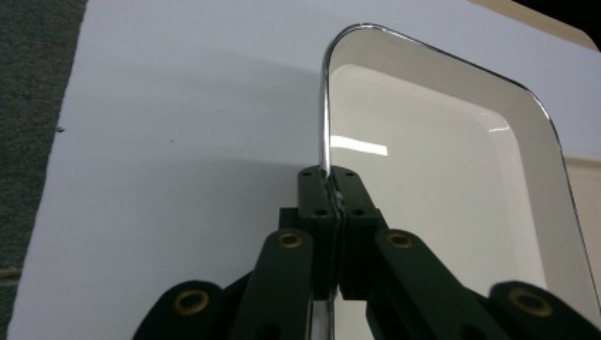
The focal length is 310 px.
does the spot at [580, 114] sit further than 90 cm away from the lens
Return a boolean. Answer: false
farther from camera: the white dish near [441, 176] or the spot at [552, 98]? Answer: Between the white dish near [441, 176] and the spot at [552, 98], the object deeper in the scene is the spot at [552, 98].
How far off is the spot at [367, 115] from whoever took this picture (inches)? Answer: The spot at [367, 115] has a depth from the camera of 6.5 in.
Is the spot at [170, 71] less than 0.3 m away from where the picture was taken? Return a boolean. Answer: true
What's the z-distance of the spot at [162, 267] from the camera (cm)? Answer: The depth of the spot at [162, 267] is 15.4 cm.
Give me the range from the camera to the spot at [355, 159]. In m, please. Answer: In this image, the depth of the spot at [355, 159] is roughly 0.156 m.
